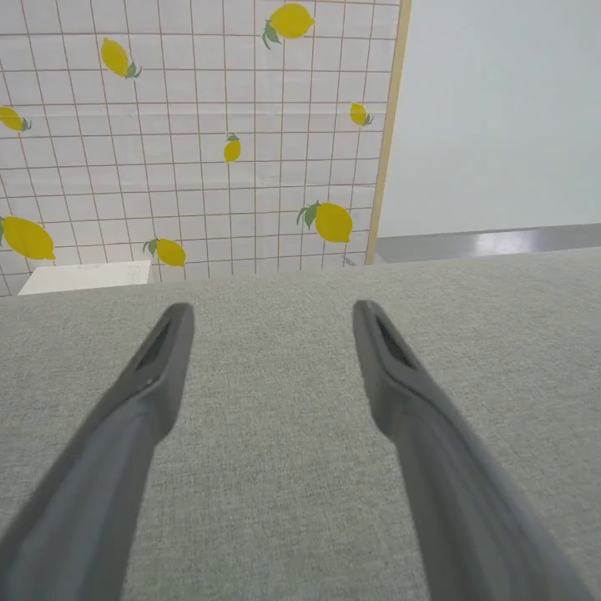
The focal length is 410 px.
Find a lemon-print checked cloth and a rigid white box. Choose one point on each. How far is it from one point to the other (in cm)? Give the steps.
Lemon-print checked cloth: at (61, 125), depth ≈ 68.2 cm
Rigid white box: at (85, 275), depth ≈ 78.9 cm
Offset across the image ≈ 24.9 cm
Depth offset = 78.9 - 68.2 = 10.7 cm
Distance = sqrt(offset across the image^2 + depth offset^2) = sqrt(24.9^2 + 10.7^2) = 27.1 cm
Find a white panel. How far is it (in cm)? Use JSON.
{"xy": [562, 109], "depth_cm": 98.8}
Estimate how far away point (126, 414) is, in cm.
7.7
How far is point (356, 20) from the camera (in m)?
0.67
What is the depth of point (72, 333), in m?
0.25
